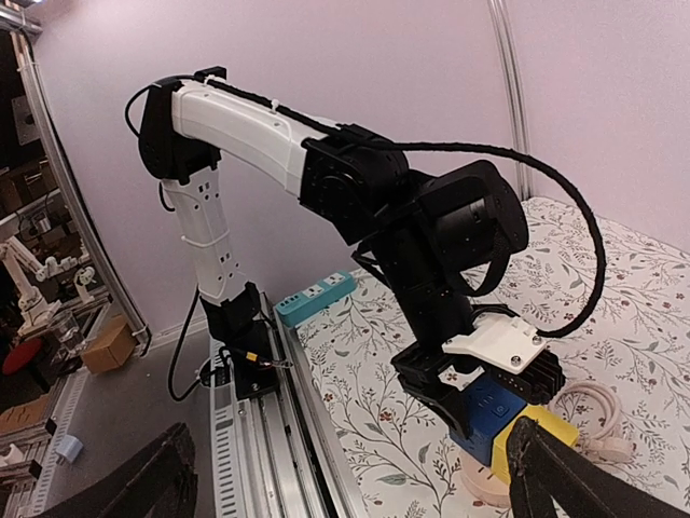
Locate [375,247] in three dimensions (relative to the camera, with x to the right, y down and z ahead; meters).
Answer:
(0.023, -0.007, 0.289)

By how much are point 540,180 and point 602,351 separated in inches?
23.03

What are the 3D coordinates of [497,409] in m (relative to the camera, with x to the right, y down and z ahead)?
(0.136, 0.137, 0.294)

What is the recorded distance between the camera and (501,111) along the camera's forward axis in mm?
826

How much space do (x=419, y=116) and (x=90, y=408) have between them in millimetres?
928

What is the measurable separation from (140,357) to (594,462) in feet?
2.66

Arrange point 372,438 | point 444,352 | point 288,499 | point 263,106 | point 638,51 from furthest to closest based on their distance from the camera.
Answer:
point 638,51, point 372,438, point 288,499, point 263,106, point 444,352

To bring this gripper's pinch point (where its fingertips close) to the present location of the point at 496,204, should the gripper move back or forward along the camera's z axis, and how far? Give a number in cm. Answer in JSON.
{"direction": "forward", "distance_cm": 13.1}

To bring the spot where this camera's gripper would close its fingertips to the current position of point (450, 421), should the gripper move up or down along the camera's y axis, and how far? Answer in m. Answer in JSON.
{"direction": "down", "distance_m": 0.094}

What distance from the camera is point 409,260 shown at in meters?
0.28

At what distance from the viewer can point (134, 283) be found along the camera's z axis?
27.44 inches

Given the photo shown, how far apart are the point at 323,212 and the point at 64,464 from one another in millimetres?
630

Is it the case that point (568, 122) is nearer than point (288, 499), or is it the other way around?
point (288, 499)

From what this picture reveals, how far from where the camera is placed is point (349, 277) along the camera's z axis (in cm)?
71.6

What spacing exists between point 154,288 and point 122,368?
191 mm

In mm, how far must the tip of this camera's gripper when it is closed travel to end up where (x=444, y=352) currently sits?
202

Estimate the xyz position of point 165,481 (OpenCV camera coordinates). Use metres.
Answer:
(-0.046, 0.057, 0.074)

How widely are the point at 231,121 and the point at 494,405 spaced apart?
351 mm

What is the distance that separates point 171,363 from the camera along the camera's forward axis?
2.108 ft

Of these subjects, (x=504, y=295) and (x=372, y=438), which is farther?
(x=504, y=295)

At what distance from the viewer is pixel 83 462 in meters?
0.44

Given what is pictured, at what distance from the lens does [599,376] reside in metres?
0.38

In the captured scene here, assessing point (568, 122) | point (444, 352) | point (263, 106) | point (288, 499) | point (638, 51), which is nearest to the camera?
point (444, 352)

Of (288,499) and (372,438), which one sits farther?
(372,438)

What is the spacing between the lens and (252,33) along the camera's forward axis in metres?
0.60

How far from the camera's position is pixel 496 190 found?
233mm

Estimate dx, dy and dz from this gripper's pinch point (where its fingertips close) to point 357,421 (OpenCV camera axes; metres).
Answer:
(0.013, 0.157, 0.345)
